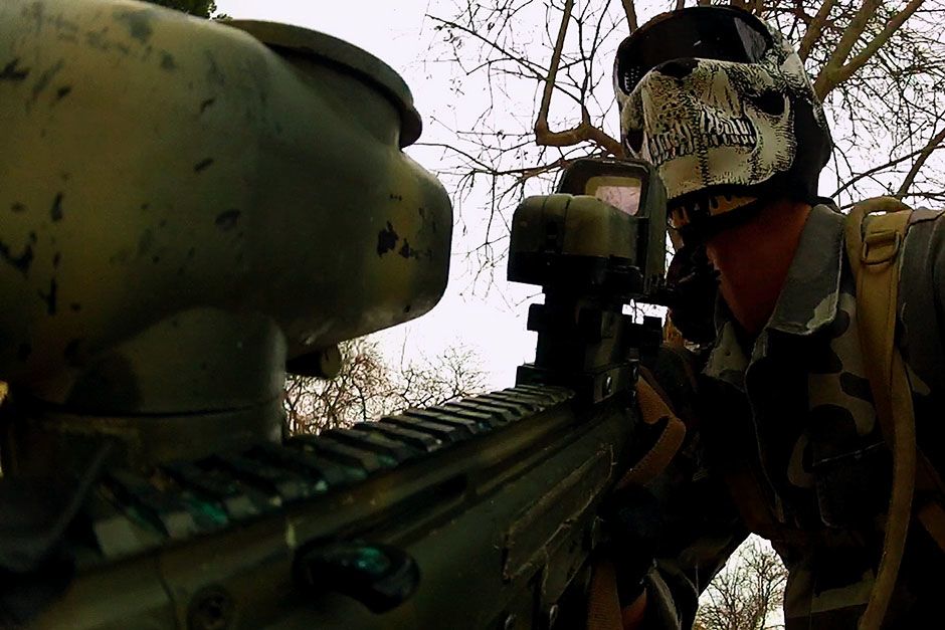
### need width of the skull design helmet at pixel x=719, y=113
About 0.19 m

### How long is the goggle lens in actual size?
About 0.17 m

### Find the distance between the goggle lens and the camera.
About 1.22 m

